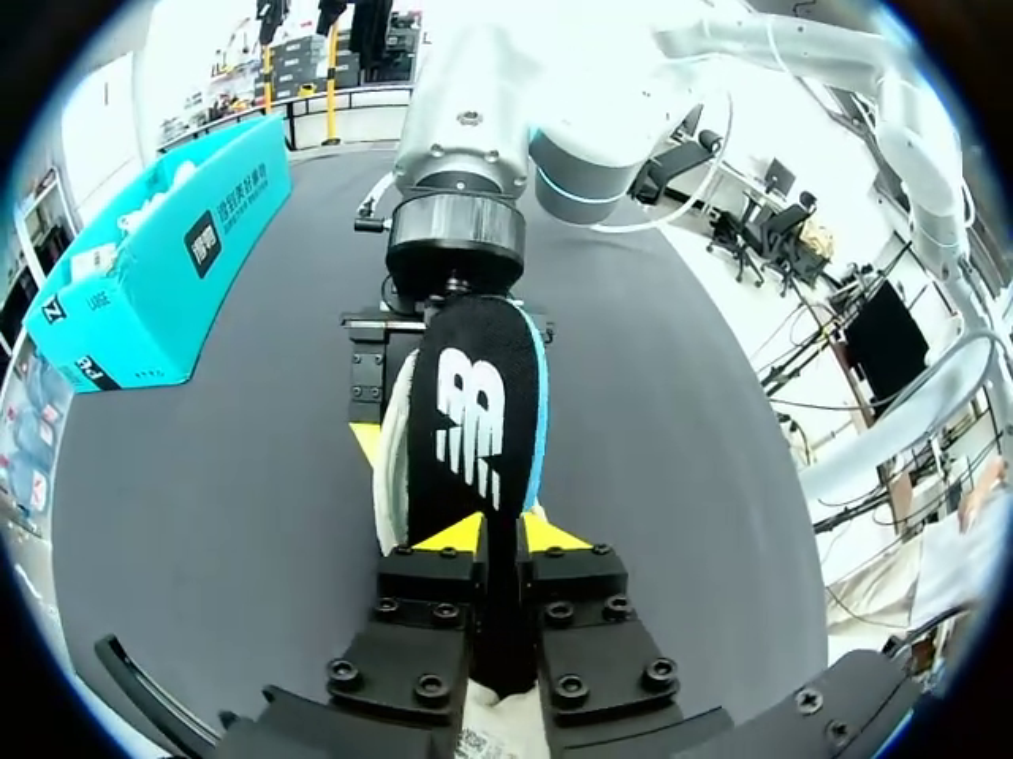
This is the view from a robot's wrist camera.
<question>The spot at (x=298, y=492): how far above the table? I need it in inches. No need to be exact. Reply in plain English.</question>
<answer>Measured up from the table, the spot at (x=298, y=492) is at 0 inches.</answer>
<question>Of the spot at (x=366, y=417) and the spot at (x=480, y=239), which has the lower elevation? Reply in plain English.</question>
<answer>The one that's lower is the spot at (x=366, y=417).</answer>
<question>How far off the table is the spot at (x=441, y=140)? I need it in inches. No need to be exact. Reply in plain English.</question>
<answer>Relative to the table, the height of the spot at (x=441, y=140) is 7 inches.</answer>
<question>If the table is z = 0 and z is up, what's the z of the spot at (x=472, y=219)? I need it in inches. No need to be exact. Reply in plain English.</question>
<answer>Measured up from the table, the spot at (x=472, y=219) is at 6 inches.</answer>
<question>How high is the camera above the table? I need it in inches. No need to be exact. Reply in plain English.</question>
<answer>The lens's height over the table is 9 inches.</answer>
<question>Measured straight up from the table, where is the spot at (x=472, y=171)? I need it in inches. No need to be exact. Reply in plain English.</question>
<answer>Measured up from the table, the spot at (x=472, y=171) is at 6 inches.</answer>
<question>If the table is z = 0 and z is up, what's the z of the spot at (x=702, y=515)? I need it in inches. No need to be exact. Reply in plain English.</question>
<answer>Relative to the table, the height of the spot at (x=702, y=515) is 0 inches.</answer>
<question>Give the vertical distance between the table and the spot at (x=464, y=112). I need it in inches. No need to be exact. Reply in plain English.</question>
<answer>Relative to the table, the height of the spot at (x=464, y=112) is 8 inches.</answer>
